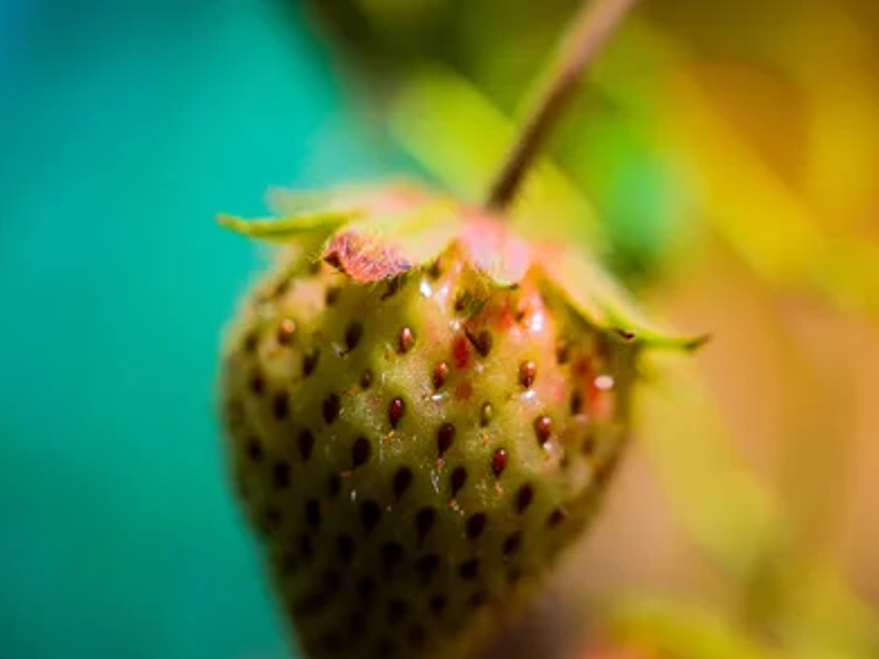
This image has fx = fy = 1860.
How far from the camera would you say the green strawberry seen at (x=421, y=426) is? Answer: Approximately 91 millimetres.
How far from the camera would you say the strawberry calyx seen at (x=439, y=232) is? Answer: Approximately 93 millimetres.
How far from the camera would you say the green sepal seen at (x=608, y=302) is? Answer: Approximately 95 millimetres.
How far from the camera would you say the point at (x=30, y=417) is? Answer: Approximately 122 millimetres.
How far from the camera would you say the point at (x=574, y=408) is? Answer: Approximately 94 millimetres.
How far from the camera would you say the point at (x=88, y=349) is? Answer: Approximately 125 millimetres.
